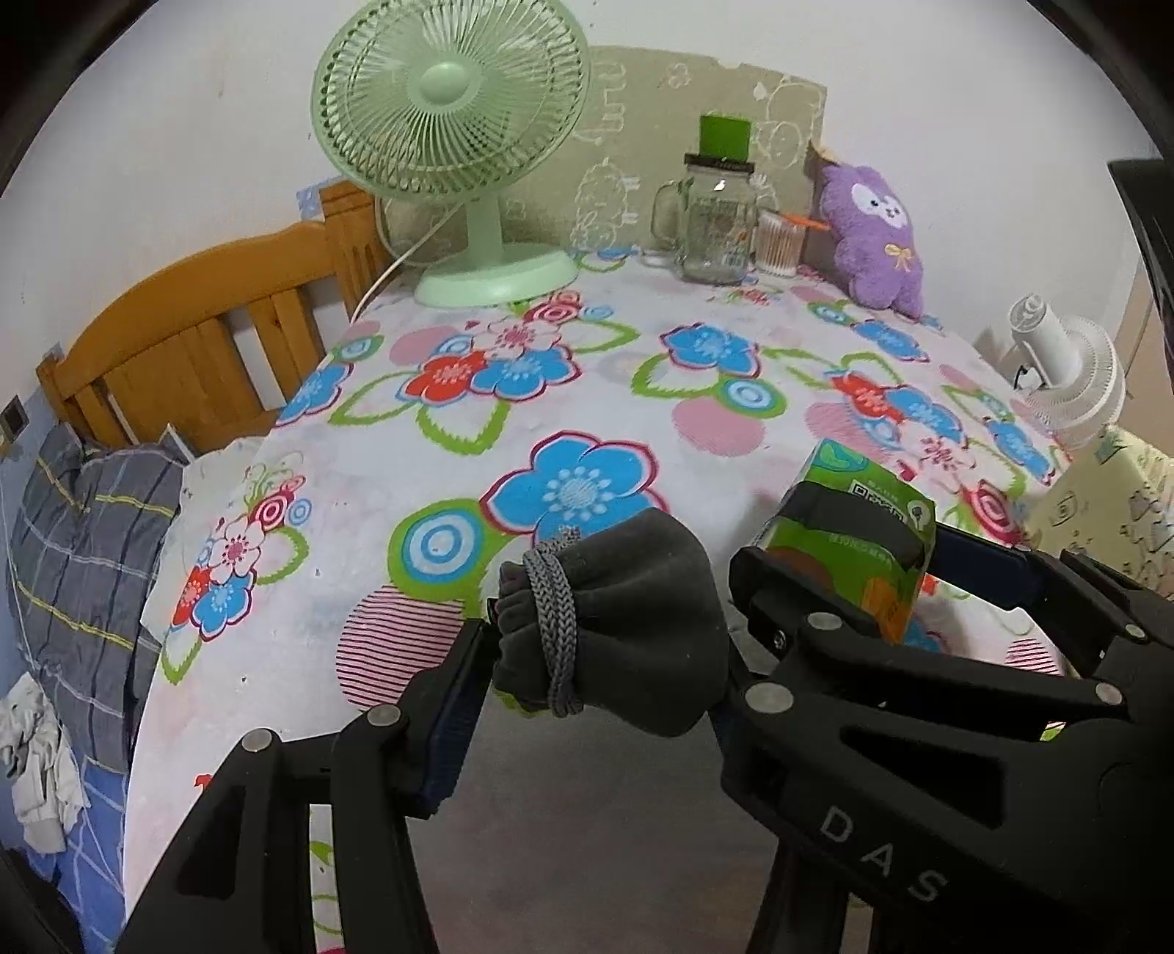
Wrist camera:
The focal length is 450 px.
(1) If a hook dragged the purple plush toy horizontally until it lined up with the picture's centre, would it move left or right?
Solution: Left
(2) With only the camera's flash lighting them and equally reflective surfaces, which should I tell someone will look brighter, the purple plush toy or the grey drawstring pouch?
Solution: The grey drawstring pouch
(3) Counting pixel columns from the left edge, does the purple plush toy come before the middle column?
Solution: No
